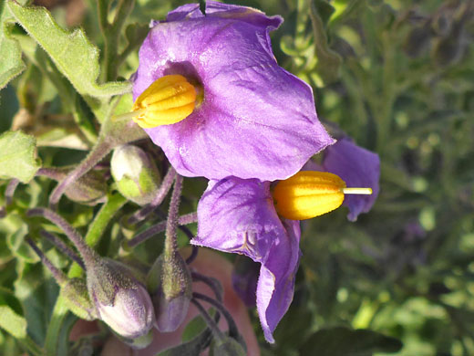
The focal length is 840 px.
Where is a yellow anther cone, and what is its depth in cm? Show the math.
Position in the image: (312, 194)
Endpoints: (273, 200), (370, 188)
Span in pixels = sqrt((370 - 273)^2 + (200 - 188)^2) = 98 px
Real span: about 1.3 cm
Depth = focal length * real span / span in pixels = 840 * 1.3 / 98 = 11.1 cm
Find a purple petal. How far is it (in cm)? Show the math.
Position in the image: (253, 239)
Endpoints: (221, 181), (286, 308)
Span in pixels = sqrt((286 - 221)^2 + (308 - 181)^2) = 143 px
Real span: about 1.9 cm
Depth = focal length * real span / span in pixels = 840 * 1.9 / 143 = 11.2 cm
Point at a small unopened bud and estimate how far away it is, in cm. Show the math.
Position in the image: (170, 290)
Endpoints: (170, 255), (170, 331)
Span in pixels = 331 - 255 = 76 px
Real span: about 1.1 cm
Depth = focal length * real span / span in pixels = 840 * 1.1 / 76 = 12.2 cm
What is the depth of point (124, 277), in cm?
11.7
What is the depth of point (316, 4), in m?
0.13
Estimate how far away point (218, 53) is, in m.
0.11
